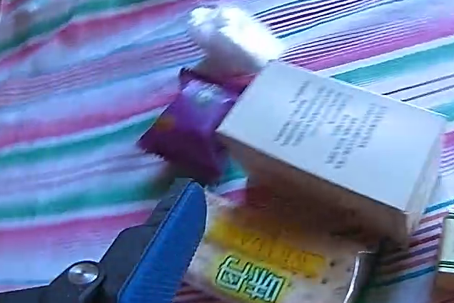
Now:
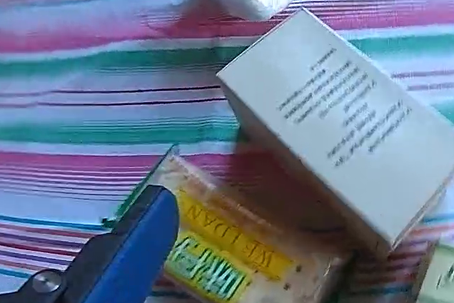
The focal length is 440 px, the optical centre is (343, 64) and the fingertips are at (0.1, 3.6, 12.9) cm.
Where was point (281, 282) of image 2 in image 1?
[318, 278]
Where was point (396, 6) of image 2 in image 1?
[375, 37]
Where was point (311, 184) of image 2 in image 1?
[321, 190]
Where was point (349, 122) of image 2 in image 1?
[336, 132]
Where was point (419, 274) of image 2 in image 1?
[438, 248]
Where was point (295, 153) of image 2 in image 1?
[299, 168]
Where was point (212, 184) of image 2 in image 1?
[243, 210]
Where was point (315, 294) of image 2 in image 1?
[350, 283]
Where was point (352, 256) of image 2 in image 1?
[378, 248]
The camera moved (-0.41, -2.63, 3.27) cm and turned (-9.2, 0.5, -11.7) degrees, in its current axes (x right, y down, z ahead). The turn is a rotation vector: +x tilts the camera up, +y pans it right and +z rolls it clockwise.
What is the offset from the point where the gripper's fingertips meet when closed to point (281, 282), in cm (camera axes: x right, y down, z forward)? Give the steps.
Same point in image 1: (318, 278)
Lens distortion: noticeable, but triangulation still works here
With the camera's turn undone = (318, 278) rotated by (9.2, -0.5, 11.7) degrees = (282, 188)
Disparity in y = 188 - 282 = -94 px
Pixels from centre = 188 - 64 = 124 px
Depth = (focal length · move down - pixels from centre · move ahead) / disparity = (440 · (-2.63) - 124 · 3.27) / (-94) = (-1157.2 - 405.48) / (-94) = -1562.68 / (-94) = 16.6 cm
Right of the camera ≈ -2.6 cm
Down from the camera ≈ 9.1 cm
Offset = (right, down, depth) - fingertips = (-2.6, 9.1, 16.6) - (0.1, 3.6, 12.9) = (-2.7, 5.5, 3.7) cm
Would the fingertips close on that exact spot? no
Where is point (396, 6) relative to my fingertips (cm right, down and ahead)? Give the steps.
Same point in image 1: (375, 37)
Lens distortion: small
With the camera's turn undone = (375, 37) rotated by (9.2, -0.5, 11.7) degrees = (384, -28)
Disparity in y = -28 - 6 = -34 px
Pixels from centre = -28 - 64 = -92 px
Depth = (focal length · move down - pixels from centre · move ahead) / disparity = (440 · (-2.63) - (-92) · 3.27) / (-34) = (-1157.2 - (-300.84)) / (-34) = -856.36 / (-34) = 25.2 cm
Right of the camera = (x - centre x) · depth / focal length = (396 - 343) · 25.2 / 440 = 3.0 cm
Down from the camera = (y - centre y) · depth / focal length = (6 - 64) · 25.2 / 440 = -3.3 cm
Offset = (right, down, depth) - fingertips = (3.0, -3.3, 25.2) - (0.1, 3.6, 12.9) = (2.9, -6.9, 12.3) cm
Would the fingertips close on that exact spot? no
